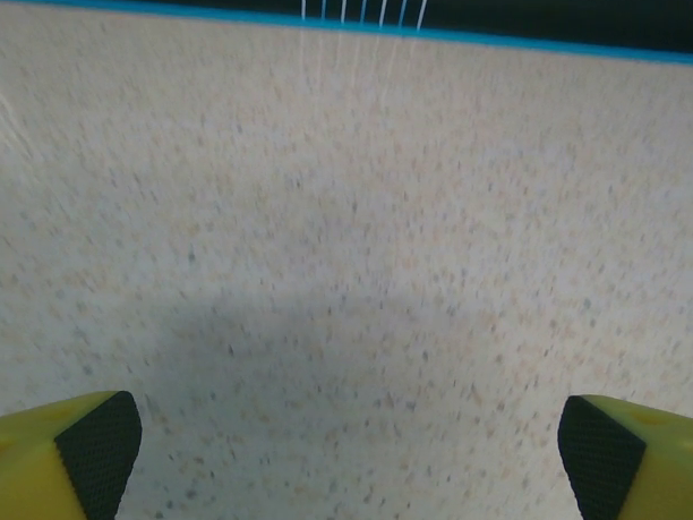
Prompt: Point (11, 1) is how far from the camera? (Unit: centimetres) Answer in JSON.
Response: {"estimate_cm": 35.6}

Prompt: Estimate the distance from the camera to point (325, 279). (Unit: centimetres) Answer in JSON.
Response: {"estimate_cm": 22.9}

Prompt: Which one's further back, point (421, 41) or point (3, 135)? Answer in JSON.
Response: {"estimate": "point (421, 41)"}

Prompt: Who's closer to the camera, point (287, 189) or point (7, 303)? Answer in JSON.
Response: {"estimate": "point (7, 303)"}

Prompt: Point (11, 1) and point (325, 279): distance? (Unit: centimetres) Answer in JSON.
Response: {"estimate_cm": 37.0}

